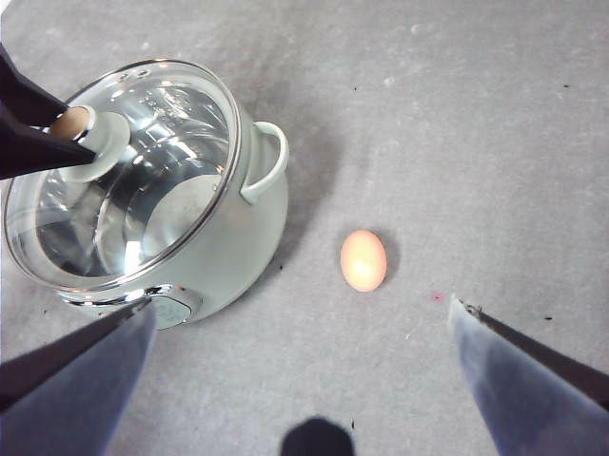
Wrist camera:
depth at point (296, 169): 19.4 inches.
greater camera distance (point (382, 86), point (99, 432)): Point (382, 86).
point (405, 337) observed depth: 15.1 inches.
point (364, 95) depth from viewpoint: 20.0 inches.
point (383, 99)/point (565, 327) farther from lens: Point (383, 99).
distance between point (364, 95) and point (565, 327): 12.6 inches.
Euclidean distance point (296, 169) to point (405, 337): 8.8 inches.
